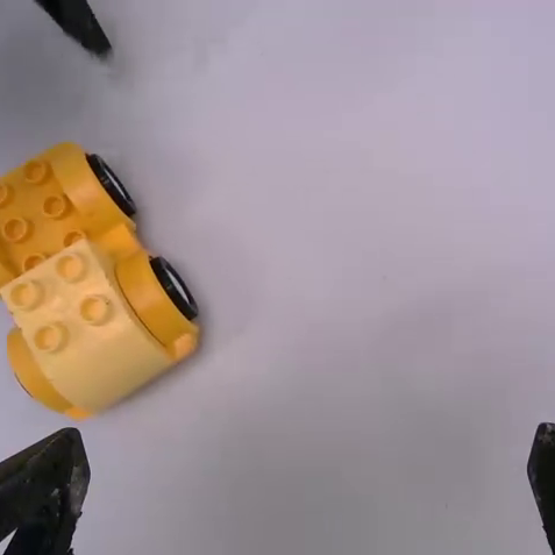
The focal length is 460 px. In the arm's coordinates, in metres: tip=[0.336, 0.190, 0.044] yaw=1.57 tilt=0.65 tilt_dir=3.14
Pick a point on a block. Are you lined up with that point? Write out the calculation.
Block: pixel (77, 314)
Spot straight below the gripper: (309, 416)
Offset right in the picture ≈ -0.072 m
Offset up in the picture ≈ 0.034 m
Picture right, in the arm's axes = (cos(yaw), sin(yaw)) = (cos(1.57), sin(1.57)) = (0.001, 1.000)
Picture up, in the arm's axes = (-sin(yaw), cos(yaw)) = (-1.000, 0.001)
Move = offset right × picture right + offset up × picture up = -0.072 × (0.001, 1.000) + 0.034 × (-1.000, 0.001) = (-0.034, -0.072) m
Goal = tip + move = (0.336, 0.190) + (-0.034, -0.072) = (0.302, 0.118) m
Length of the move = √((-0.034)² + (-0.072)²) = 0.080 m
Lined up (within 0.02 m)? 0.080 ≥ 0.02, so no
